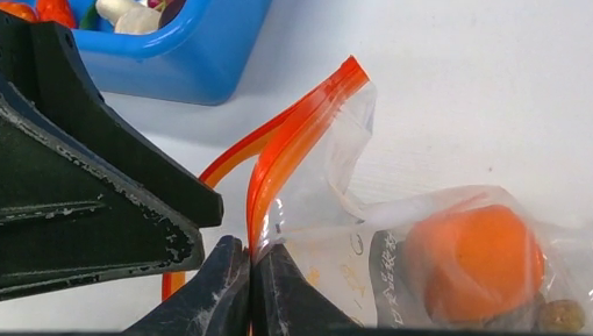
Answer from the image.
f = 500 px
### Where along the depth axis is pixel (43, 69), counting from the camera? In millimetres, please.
213

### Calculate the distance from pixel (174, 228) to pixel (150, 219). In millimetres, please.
8

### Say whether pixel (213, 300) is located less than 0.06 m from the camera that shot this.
Nope.

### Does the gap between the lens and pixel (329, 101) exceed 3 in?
Yep.

